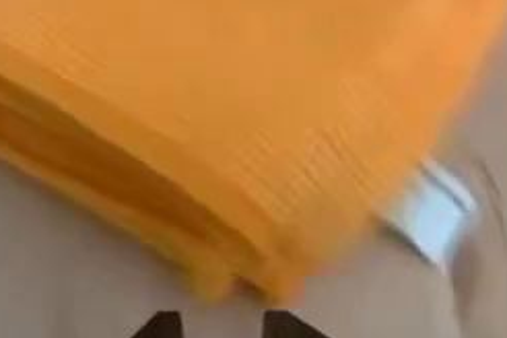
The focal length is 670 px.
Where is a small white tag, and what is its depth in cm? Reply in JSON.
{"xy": [427, 217], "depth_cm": 15.2}
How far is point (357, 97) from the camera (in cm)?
13.8
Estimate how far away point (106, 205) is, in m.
0.144
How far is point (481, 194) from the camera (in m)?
0.157
